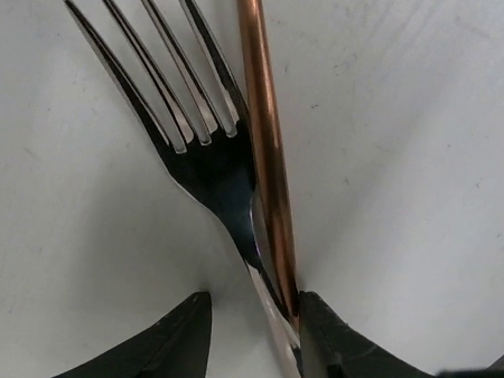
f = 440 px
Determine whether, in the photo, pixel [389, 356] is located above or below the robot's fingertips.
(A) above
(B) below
(B)
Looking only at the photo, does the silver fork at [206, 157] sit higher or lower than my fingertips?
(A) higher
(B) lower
(A)
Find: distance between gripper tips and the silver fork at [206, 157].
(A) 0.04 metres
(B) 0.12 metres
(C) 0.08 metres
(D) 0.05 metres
(D)
